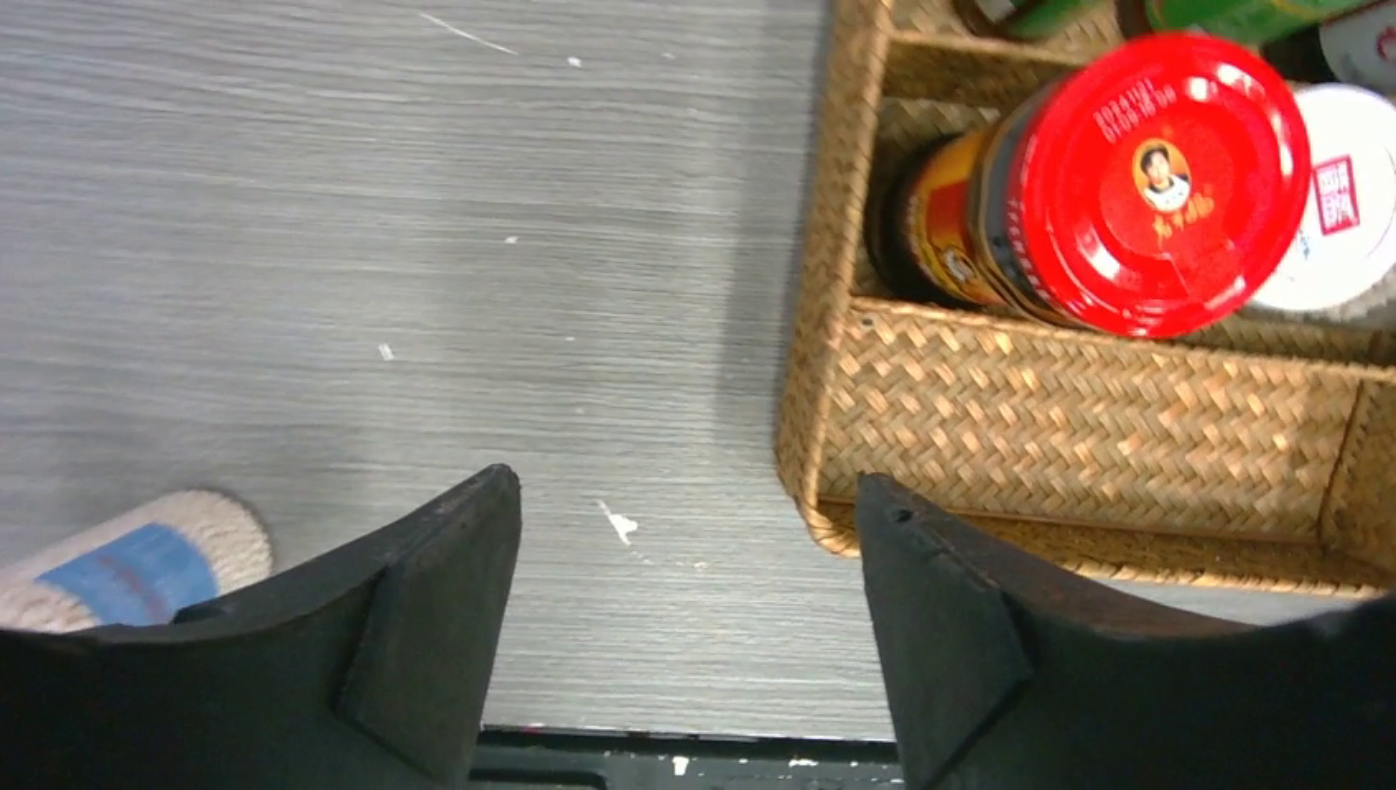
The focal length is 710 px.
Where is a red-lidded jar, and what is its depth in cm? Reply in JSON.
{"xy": [1161, 155], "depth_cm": 15.3}
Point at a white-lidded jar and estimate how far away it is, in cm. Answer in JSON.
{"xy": [1330, 283], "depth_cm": 20.0}
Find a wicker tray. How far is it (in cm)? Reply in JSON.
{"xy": [1184, 460], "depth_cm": 31.0}
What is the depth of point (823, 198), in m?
0.26
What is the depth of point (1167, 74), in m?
0.15
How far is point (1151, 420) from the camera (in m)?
0.31
